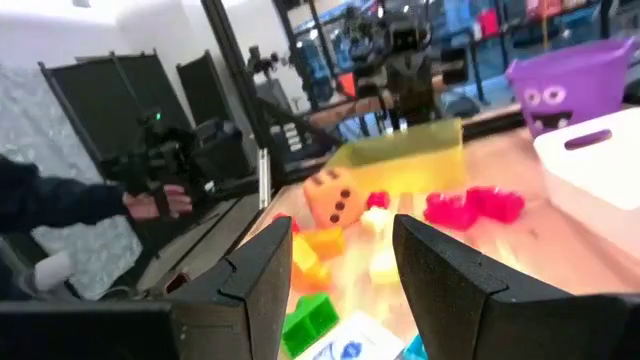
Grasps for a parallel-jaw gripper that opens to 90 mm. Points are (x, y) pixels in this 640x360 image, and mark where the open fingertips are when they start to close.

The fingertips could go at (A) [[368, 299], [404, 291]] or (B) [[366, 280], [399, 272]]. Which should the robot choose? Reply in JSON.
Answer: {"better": "B", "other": "misses"}

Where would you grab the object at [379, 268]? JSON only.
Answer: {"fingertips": [[363, 277], [402, 268]]}

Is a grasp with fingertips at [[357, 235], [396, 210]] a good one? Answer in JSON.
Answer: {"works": true}

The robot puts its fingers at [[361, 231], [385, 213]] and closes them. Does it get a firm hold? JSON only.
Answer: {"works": true}

